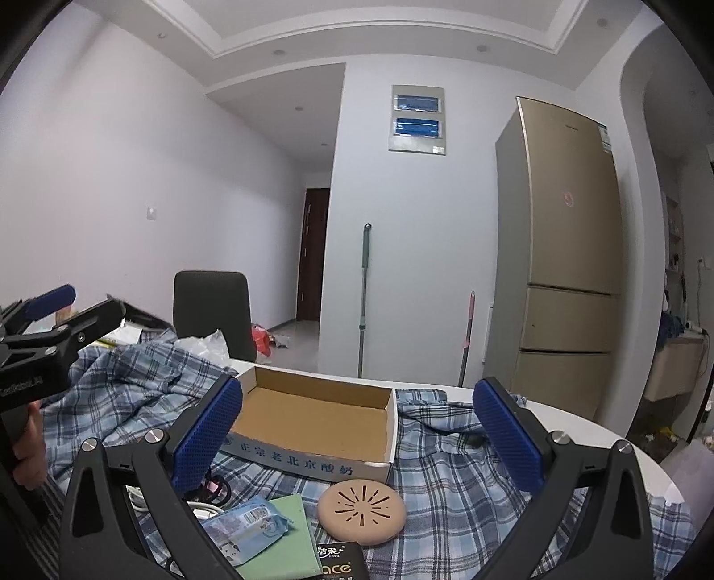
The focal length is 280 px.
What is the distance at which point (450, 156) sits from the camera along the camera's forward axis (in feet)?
4.374

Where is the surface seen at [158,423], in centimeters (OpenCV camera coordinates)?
(-25.4, 16.2, 25.8)

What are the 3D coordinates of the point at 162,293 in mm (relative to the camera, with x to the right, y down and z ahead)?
(-1449, -32, 1688)

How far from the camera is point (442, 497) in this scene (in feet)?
0.693

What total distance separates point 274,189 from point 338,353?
256.7 cm

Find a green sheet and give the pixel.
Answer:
(298, 548)

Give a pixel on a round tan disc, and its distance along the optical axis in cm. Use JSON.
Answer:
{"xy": [362, 511], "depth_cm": 19.0}

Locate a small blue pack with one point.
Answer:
(249, 525)

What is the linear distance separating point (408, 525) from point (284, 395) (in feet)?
0.973

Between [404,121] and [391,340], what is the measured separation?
1.284 meters

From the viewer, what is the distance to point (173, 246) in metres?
1.752

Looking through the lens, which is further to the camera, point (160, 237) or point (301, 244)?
point (301, 244)

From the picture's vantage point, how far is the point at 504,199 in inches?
46.82

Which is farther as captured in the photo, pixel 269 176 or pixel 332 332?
pixel 269 176

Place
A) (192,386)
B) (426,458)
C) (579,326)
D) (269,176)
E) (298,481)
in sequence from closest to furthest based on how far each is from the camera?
1. (298,481)
2. (426,458)
3. (192,386)
4. (579,326)
5. (269,176)

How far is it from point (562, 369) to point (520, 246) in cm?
54.1

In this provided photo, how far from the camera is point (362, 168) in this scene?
1.439 meters

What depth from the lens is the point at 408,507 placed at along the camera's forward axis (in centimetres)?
20.7

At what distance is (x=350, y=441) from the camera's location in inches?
12.75

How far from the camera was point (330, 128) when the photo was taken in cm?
259.7

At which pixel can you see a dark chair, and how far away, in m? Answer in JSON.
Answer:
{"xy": [211, 308], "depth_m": 1.062}
